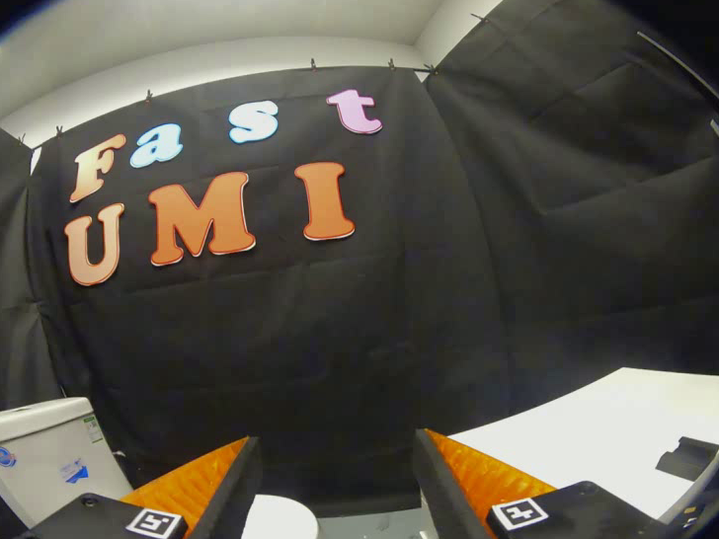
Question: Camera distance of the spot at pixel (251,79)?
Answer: Close to 1.25 metres.

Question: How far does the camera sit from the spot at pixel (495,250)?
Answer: Estimated at 1.21 metres.

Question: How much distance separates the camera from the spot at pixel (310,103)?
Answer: Close to 1.26 metres.

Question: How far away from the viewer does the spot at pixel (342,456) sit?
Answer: Estimated at 1.07 metres.

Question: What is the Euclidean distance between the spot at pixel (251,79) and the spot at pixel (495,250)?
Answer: Roughly 1.48 metres in a straight line.

